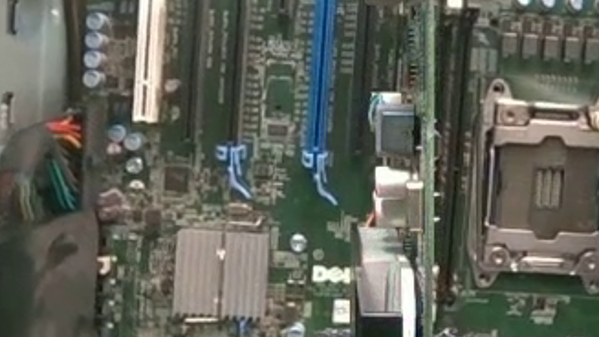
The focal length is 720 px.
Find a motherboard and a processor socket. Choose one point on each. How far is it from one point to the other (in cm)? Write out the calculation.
Motherboard: at (574, 39), depth ≈ 35.2 cm
Processor socket: at (543, 195), depth ≈ 35.5 cm
Gap in the image plane ≈ 7.8 cm
Depth gap = 35.5 - 35.2 = 0.3 cm
Total distance = sqrt(gap in the image plane^2 + depth gap^2) = sqrt(7.8^2 + 0.3^2) = 7.8 cm
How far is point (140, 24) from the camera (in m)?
0.340
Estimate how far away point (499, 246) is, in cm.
35.4
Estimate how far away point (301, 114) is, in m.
0.353
